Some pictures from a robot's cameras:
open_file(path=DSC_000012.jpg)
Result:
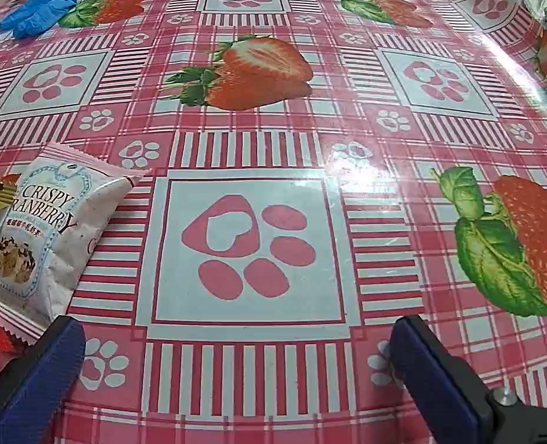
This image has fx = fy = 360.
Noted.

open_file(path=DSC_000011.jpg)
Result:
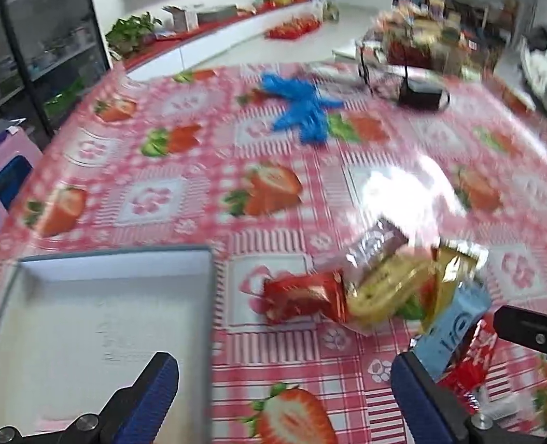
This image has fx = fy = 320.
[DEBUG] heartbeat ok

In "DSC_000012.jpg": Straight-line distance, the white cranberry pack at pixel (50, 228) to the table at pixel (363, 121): 14.7 centimeters.
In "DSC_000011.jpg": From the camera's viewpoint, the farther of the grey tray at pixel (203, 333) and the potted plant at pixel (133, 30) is the potted plant.
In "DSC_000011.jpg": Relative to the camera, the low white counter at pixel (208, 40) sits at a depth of 197.2 centimeters.
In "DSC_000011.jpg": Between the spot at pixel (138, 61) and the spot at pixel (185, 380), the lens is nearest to the spot at pixel (185, 380).
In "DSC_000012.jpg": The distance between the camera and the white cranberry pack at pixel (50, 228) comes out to 10.3 centimeters.
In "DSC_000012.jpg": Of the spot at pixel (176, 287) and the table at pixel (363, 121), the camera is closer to the spot at pixel (176, 287).
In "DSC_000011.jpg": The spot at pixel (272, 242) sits 27.7 centimeters from the camera.
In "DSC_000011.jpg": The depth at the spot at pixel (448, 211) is 29.9 centimeters.
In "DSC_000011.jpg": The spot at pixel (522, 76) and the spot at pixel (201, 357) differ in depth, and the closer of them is the spot at pixel (201, 357).
